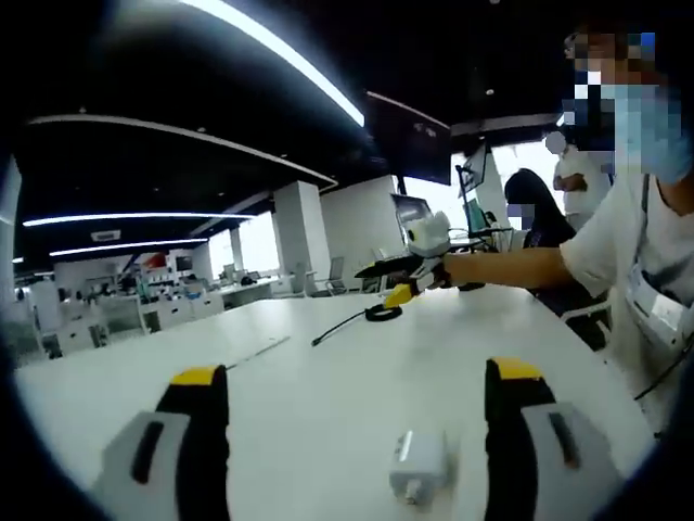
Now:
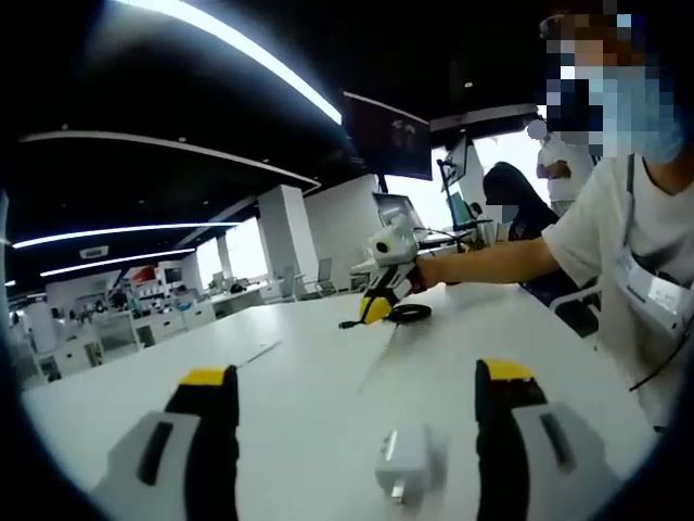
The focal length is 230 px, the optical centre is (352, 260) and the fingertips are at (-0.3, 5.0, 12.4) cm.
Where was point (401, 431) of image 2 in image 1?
[415, 432]
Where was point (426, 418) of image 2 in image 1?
[440, 420]
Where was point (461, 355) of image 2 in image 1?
[475, 359]
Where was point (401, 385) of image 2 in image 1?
[415, 387]
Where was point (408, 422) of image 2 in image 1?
[421, 423]
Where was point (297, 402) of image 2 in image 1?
[305, 398]
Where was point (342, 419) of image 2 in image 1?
[353, 418]
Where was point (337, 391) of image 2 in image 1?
[348, 389]
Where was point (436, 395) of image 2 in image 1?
[450, 398]
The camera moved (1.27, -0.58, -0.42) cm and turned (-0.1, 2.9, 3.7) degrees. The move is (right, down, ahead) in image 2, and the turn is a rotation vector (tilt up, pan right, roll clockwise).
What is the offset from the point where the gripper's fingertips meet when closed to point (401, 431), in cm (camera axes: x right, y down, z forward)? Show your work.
Same point in image 1: (415, 432)
Lens distortion: too large to triangulate
Depth by eye ~ 13.5 cm
Right of the camera ~ 3.7 cm
Down from the camera ~ 12.9 cm
From the fingertips = (right, down, depth) - fingertips = (3.7, 12.9, 13.5) - (-0.3, 5.0, 12.4) = (4.0, 7.9, 1.1) cm
If I closed now, would that point be between the fingertips? no
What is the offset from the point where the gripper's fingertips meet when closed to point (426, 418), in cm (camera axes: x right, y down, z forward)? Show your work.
Same point in image 1: (440, 420)
Lens distortion: too large to triangulate
Depth by eye ~ 17.6 cm
Right of the camera ~ 7.3 cm
Down from the camera ~ 15.4 cm
From the fingertips = (right, down, depth) - fingertips = (7.3, 15.4, 17.6) - (-0.3, 5.0, 12.4) = (7.6, 10.4, 5.2) cm
If I closed now, would that point be between the fingertips? no
